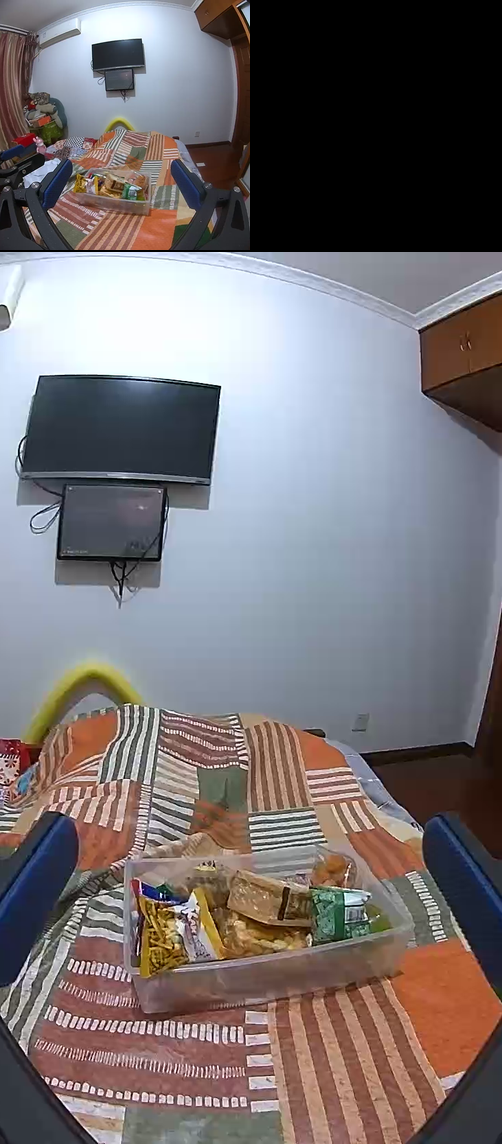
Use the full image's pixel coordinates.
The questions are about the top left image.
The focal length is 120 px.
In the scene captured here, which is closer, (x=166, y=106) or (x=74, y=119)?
(x=166, y=106)

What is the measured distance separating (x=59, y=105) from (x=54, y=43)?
1.179 metres

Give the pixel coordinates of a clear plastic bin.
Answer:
(113, 203)

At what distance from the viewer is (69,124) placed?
1.815 meters

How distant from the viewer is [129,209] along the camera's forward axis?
0.295m

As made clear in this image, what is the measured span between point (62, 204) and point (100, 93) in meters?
1.519

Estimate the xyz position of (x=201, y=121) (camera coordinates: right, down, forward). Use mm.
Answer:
(1206, -65, 1599)

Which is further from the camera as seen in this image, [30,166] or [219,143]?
[219,143]

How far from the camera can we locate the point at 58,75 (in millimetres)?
1604

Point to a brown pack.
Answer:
(115, 183)

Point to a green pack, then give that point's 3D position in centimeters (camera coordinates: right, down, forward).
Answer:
(129,190), at (1.5, 18.7, 30.3)

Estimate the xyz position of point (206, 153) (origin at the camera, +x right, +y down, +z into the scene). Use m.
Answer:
(1.292, 0.442, 1.532)

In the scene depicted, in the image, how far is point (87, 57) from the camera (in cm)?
149.6

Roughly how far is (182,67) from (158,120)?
856 millimetres

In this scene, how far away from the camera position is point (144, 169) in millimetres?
634

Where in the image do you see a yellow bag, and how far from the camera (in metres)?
(80, 184), 0.326 metres

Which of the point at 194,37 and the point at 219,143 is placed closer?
the point at 194,37

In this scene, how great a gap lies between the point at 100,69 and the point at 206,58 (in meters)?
1.625

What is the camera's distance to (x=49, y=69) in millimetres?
1584

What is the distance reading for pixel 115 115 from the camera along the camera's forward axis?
171.2 centimetres

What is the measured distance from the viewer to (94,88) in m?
1.624
